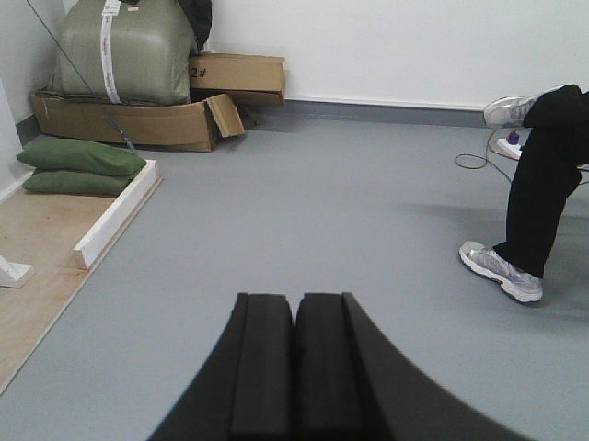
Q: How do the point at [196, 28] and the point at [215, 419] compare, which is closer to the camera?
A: the point at [215, 419]
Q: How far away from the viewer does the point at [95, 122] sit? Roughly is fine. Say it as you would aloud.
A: two hundred twenty-nine centimetres
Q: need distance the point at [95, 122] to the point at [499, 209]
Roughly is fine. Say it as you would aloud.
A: one hundred ninety-three centimetres
